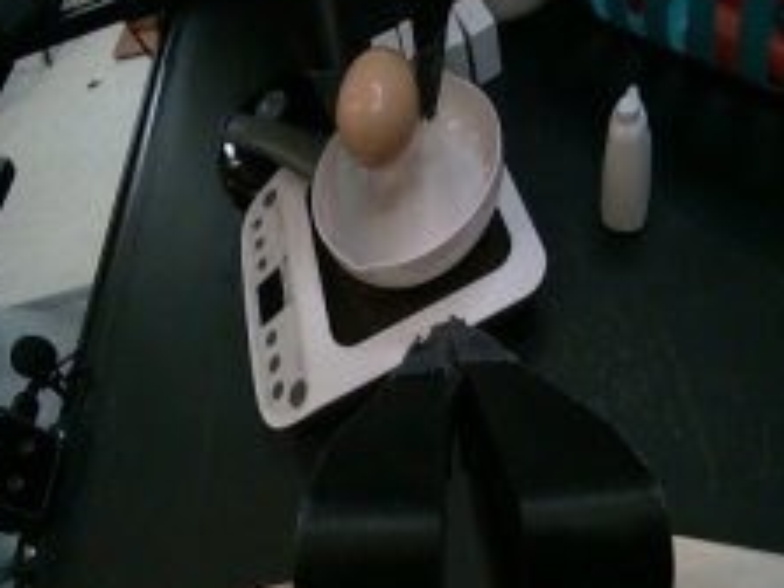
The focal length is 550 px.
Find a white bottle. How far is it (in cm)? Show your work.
Position in the image: (628, 152)
Opposite edges: (607, 159), (649, 159)
Apparent size = 649 − 607 = 42 px
Real size ≈ 2.3 cm
Distance from the camera = focal length × real size / apparent size = 550 × 2.3 / 42 = 30.1 cm
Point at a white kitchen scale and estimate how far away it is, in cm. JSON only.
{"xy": [302, 355], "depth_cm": 30.8}
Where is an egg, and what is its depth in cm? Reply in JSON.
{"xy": [379, 103], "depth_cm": 25.6}
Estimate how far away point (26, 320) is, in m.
0.549
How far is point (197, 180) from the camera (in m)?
0.446
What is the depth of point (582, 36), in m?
0.415
